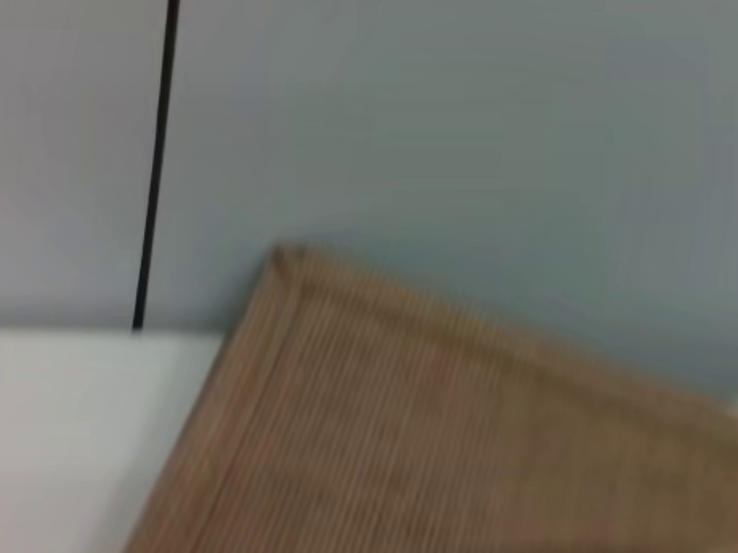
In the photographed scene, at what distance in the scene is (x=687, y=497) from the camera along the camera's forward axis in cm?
28.3

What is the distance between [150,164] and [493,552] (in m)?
0.142

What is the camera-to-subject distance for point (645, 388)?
30.8 centimetres

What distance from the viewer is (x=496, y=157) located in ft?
0.936

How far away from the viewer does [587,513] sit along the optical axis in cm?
27.0

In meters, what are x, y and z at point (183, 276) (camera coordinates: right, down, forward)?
(-0.058, 0.000, 0.306)

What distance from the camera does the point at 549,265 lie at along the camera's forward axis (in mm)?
313

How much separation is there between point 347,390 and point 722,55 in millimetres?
139

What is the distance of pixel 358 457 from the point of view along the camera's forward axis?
26.5 cm

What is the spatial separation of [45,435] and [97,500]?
26mm

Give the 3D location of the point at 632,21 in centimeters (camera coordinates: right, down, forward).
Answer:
(7.0, -6.7, 25.7)

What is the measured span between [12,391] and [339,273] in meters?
0.099

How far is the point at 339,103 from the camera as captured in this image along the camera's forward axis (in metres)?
0.270

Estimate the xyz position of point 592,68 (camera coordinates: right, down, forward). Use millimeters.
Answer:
(61, -57, 267)

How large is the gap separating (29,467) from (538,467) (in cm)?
13.8

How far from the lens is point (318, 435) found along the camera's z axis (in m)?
0.267

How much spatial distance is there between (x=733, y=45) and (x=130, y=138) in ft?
0.546

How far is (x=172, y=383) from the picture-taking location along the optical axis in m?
0.291
